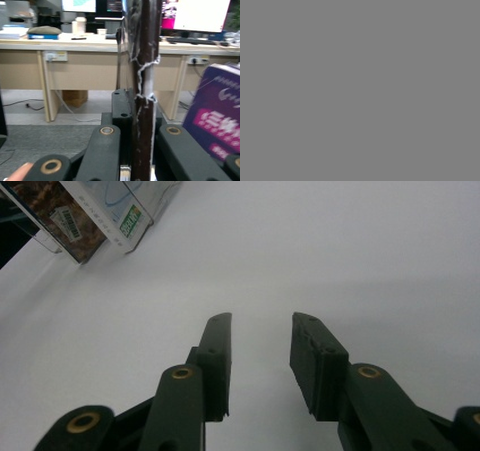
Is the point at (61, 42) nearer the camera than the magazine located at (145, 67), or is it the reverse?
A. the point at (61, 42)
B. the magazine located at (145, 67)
B
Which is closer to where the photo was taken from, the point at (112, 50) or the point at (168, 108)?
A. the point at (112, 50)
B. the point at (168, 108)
A
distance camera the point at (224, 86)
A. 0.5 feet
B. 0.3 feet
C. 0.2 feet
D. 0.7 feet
D
